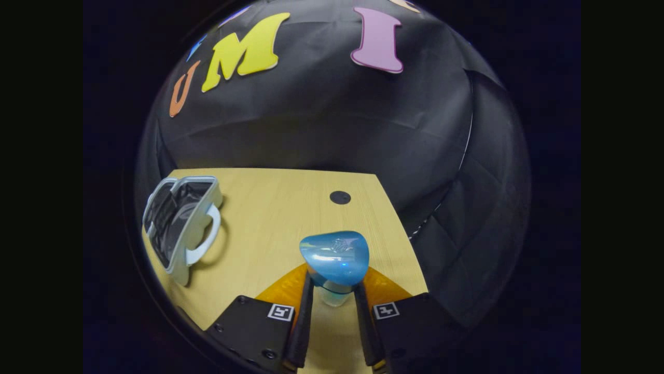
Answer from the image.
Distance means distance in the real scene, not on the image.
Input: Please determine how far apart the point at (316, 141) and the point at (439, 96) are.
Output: 50.4 cm.
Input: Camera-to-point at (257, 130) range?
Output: 48.4 cm.
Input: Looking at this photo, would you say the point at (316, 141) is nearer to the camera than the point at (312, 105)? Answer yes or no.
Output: No.
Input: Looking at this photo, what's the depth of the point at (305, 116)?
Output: 47.2 cm.
